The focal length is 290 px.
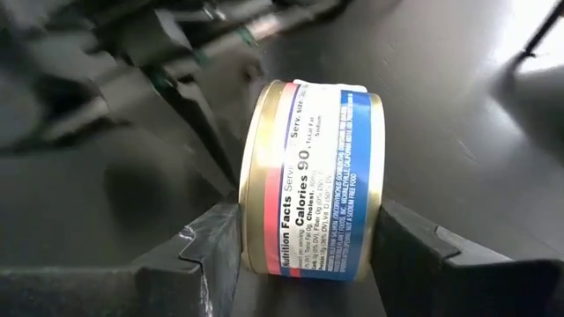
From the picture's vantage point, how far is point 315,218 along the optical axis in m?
0.090

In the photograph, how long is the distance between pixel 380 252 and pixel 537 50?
26.1 cm

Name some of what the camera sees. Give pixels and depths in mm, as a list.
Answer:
- short round tin (310,180): 90 mm

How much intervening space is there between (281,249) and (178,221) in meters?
0.091

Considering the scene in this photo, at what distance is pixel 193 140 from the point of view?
0.133 metres

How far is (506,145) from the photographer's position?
0.182 metres

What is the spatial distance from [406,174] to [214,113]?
11.9 cm

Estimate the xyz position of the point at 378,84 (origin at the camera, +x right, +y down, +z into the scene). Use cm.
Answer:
(7.6, -5.6, 22.3)

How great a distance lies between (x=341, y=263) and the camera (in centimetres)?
9.4

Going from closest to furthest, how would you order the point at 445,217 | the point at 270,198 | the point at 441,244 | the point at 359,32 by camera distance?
the point at 441,244 → the point at 270,198 → the point at 445,217 → the point at 359,32

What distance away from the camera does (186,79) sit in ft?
0.399

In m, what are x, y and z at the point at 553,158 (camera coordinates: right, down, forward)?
(0.168, 0.001, 0.175)

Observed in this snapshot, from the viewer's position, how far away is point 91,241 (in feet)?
0.521

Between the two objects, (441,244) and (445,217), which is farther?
(445,217)

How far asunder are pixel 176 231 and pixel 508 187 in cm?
19.2

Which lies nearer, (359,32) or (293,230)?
(293,230)

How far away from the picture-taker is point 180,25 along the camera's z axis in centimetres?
12.0

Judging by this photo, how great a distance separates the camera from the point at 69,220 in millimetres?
167
